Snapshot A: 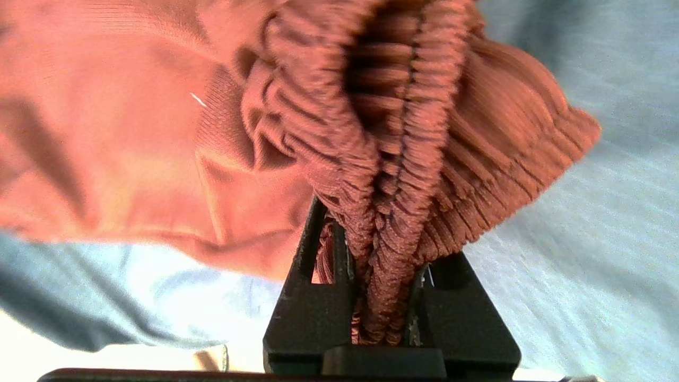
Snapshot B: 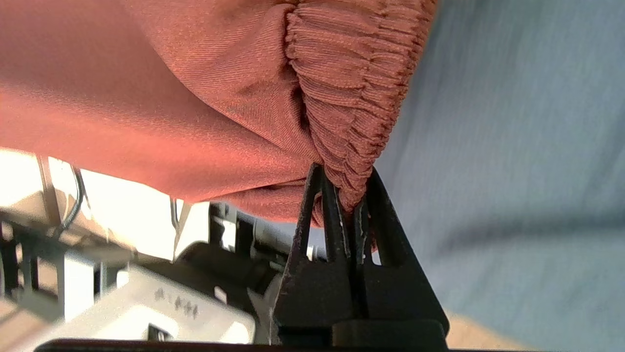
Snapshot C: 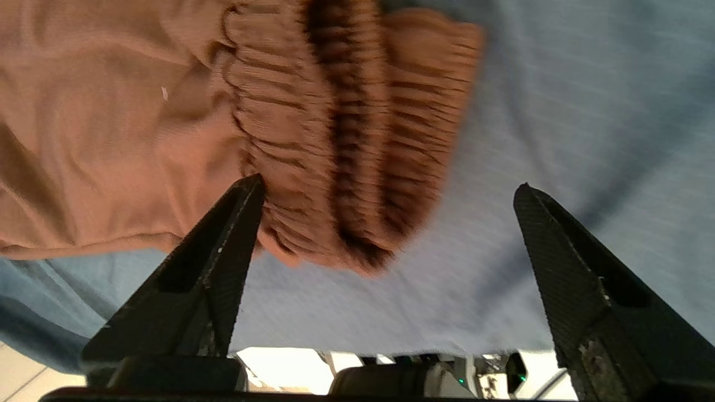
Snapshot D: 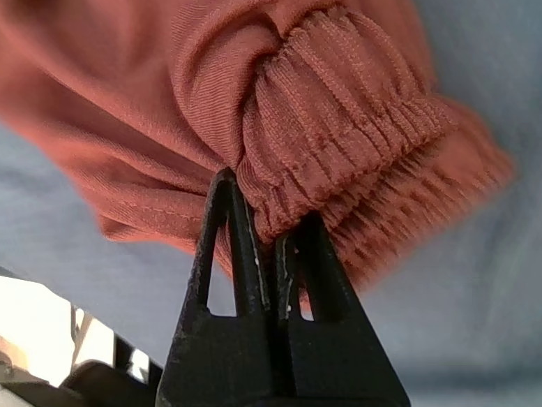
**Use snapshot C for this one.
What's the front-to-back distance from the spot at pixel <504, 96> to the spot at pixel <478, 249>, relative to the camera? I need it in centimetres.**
around 3.8 centimeters

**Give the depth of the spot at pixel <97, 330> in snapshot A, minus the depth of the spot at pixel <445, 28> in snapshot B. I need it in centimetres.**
22.4 centimeters

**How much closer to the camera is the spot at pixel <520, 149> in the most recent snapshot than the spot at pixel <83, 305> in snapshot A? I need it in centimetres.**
17.5 centimeters

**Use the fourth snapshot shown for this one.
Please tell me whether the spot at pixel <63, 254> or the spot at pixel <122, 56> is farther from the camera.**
the spot at pixel <63, 254>

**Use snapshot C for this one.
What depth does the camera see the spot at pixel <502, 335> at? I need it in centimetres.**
around 18.6 centimeters

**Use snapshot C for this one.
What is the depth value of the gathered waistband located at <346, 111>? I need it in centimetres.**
around 11.5 centimeters

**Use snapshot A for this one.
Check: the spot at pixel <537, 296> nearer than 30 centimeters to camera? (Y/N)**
Y

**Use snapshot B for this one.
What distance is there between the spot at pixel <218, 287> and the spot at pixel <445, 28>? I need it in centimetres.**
around 39.7 centimeters

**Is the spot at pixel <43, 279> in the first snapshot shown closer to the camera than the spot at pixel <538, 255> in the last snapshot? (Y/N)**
N

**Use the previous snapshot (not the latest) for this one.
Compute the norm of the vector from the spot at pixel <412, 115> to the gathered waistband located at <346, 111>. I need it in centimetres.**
around 2.2 centimeters

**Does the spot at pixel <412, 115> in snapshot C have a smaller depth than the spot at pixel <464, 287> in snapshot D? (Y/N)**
Y

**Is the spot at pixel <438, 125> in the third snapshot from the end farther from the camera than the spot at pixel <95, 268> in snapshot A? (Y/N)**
N

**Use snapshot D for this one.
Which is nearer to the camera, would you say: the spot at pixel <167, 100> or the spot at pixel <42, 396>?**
the spot at pixel <167, 100>

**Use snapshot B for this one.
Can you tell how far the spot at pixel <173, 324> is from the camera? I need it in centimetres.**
around 36.3 centimeters

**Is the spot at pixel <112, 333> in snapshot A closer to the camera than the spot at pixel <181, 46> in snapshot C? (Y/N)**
N

